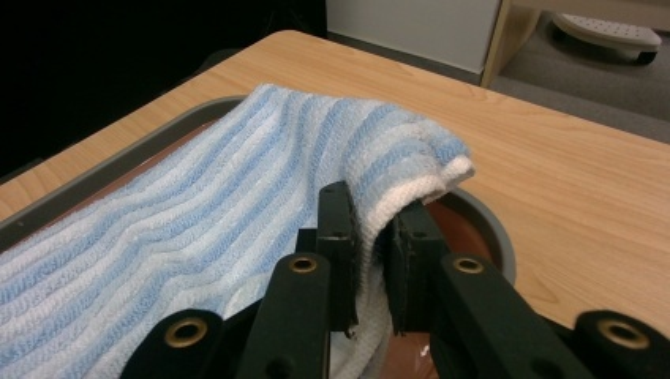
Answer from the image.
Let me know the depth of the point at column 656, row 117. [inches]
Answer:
44.7 in
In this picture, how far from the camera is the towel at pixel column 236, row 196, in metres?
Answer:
0.180 m
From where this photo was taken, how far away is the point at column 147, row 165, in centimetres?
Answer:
19.3 cm
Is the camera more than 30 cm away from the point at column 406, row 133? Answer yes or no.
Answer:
No
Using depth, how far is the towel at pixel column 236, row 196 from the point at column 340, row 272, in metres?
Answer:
0.114 m
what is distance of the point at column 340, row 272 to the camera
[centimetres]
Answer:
8.0 cm
